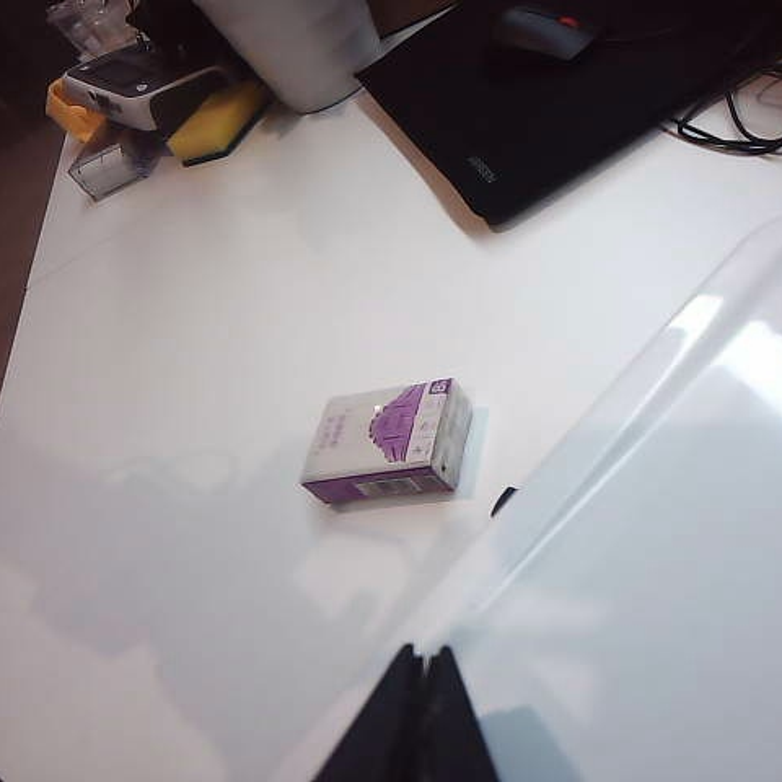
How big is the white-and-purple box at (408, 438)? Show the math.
True size ~ 7.9 cm
Edge pixels: (309, 449), (466, 432)
Size in pixels = sqrt((466 - 309)**2 + (449 - 432)**2) = 158 px
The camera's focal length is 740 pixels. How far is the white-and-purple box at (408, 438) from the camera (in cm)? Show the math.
Distance = focal length * true size / size in pixels = 740 * 7.9 / 158 = 37.0 cm
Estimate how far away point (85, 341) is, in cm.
62.5
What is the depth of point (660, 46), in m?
0.51
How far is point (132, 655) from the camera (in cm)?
36.8
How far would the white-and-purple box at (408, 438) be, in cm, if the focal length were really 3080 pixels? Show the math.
Distance = focal length * true size / size in pixels = 3080 * 7.9 / 158 = 154.0 cm
